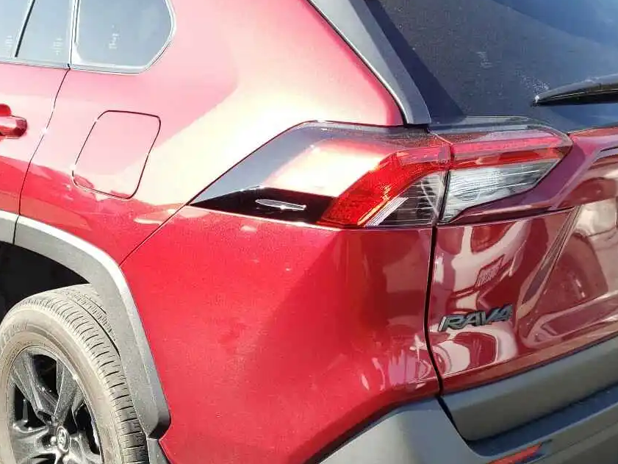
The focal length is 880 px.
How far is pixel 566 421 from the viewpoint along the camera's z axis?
1904 millimetres

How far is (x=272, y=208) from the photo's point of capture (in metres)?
1.69

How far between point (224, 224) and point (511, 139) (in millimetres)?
575

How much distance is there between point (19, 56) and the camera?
2.47 meters

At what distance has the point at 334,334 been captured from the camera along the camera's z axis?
1.65m

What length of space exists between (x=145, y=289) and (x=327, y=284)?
50cm

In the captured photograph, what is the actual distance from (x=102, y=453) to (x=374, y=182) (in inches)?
40.8

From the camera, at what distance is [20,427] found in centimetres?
254

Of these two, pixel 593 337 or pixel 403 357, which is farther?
pixel 593 337

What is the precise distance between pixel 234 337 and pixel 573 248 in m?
0.71

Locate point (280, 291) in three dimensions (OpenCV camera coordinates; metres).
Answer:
(-0.06, 0.11, 1.68)

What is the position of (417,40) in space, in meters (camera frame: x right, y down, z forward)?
(0.22, -0.39, 1.80)

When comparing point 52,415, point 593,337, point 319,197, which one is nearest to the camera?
point 319,197

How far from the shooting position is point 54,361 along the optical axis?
2349 millimetres

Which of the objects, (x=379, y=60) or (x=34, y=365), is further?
(x=34, y=365)

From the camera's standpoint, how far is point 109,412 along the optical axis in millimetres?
2061

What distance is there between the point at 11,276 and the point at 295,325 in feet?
4.14

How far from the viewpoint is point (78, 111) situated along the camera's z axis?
2.15 meters

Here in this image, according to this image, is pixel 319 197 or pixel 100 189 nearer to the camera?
pixel 319 197

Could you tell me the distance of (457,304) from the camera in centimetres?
169

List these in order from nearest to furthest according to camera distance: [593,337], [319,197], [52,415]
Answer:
[319,197] → [593,337] → [52,415]

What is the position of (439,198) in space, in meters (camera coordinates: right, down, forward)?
(0.24, -0.06, 1.63)

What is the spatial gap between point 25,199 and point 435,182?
1160 millimetres
